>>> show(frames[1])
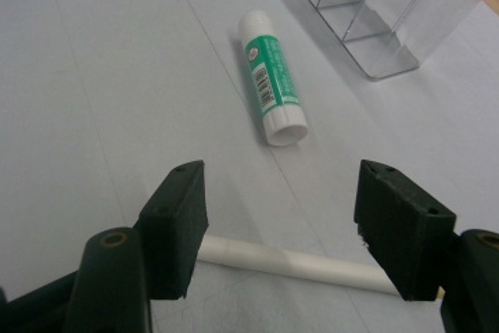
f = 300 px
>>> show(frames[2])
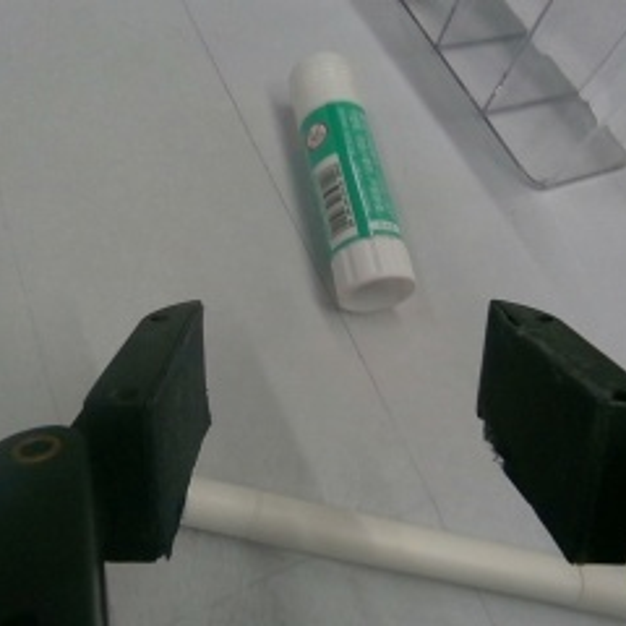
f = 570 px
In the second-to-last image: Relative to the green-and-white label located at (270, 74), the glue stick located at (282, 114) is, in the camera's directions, 0.2 in to the right, 1.1 in down and 0.5 in back.
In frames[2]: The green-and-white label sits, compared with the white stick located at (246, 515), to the right in the photo.
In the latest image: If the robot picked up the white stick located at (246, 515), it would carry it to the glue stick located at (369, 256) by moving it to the right in the frame.
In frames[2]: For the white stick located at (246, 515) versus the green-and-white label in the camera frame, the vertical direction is down.
